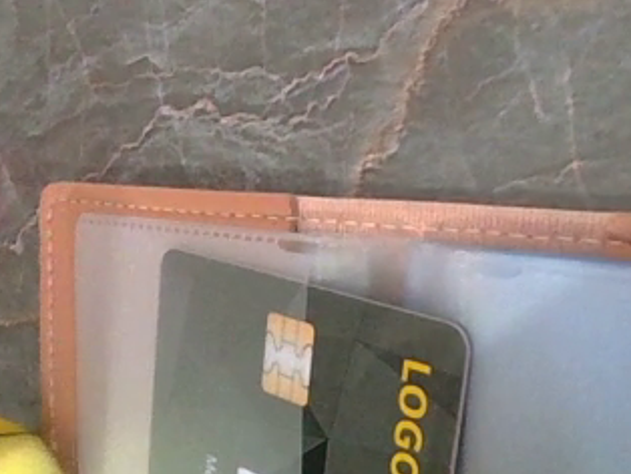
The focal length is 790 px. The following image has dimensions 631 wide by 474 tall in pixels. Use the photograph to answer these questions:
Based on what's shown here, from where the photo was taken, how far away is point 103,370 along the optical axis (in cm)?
13.9

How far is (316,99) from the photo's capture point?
0.11 metres

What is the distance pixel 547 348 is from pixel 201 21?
75 mm

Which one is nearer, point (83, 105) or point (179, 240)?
point (179, 240)

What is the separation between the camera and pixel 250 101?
0.395 ft

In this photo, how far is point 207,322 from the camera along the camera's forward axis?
11.8 centimetres

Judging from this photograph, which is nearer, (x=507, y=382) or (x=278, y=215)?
(x=507, y=382)

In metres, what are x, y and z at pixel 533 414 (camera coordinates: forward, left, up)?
(0.085, -0.024, -0.020)

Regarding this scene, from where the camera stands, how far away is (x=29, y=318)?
0.525 ft

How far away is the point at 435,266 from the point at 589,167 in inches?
0.85

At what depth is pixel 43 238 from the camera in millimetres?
152

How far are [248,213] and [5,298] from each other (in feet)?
0.23

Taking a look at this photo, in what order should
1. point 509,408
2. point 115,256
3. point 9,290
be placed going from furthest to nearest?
point 9,290, point 115,256, point 509,408

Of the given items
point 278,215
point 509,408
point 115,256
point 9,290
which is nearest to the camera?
point 509,408

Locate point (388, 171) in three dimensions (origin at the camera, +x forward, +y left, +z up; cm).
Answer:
(10.4, -1.0, 0.8)

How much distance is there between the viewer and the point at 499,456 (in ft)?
0.29

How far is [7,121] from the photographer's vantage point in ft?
0.54

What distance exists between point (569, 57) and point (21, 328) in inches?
4.73

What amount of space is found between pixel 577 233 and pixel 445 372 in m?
0.02

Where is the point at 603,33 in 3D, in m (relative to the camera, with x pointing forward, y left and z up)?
(0.085, -0.032, 0.022)

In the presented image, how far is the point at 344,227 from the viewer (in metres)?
0.11
